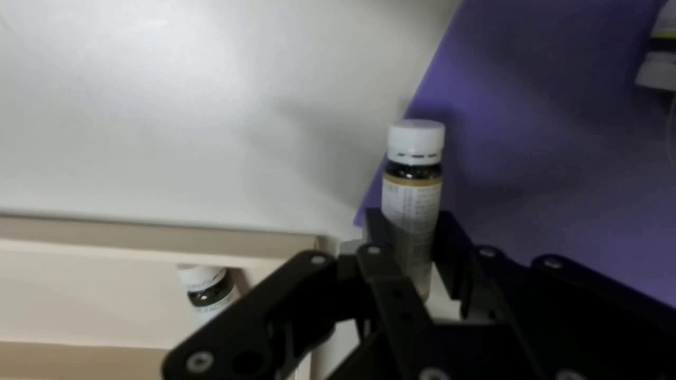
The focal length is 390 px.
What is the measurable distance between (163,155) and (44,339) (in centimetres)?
14.6

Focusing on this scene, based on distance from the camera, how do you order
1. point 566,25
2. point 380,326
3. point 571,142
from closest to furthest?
1. point 380,326
2. point 566,25
3. point 571,142

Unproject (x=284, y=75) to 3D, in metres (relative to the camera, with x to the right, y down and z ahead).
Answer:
(-0.025, -0.053, 0.175)

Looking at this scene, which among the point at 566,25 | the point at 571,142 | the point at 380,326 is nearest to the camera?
the point at 380,326

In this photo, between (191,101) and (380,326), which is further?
(191,101)

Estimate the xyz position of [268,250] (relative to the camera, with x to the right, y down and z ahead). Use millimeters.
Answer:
(-36, 30, 196)

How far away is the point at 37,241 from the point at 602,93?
0.893 feet

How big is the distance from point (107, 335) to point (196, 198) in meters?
0.111

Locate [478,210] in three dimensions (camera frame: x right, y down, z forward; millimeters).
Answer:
(73, 10, 204)

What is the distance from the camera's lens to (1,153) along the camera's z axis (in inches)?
7.37

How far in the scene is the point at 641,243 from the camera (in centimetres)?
21.4

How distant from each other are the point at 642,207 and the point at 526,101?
9.1 cm

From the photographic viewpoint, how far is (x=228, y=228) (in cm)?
20.7

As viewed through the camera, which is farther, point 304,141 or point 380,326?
point 304,141

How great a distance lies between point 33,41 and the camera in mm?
167

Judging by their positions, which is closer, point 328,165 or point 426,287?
point 426,287

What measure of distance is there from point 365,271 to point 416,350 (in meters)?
0.041

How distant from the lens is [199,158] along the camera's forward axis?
19.1 centimetres

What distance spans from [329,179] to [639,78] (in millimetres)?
146

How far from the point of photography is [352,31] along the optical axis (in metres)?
0.168

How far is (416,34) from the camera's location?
0.169 metres

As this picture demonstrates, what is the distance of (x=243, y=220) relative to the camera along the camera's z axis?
20.5 centimetres

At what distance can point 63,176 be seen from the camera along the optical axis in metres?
0.193
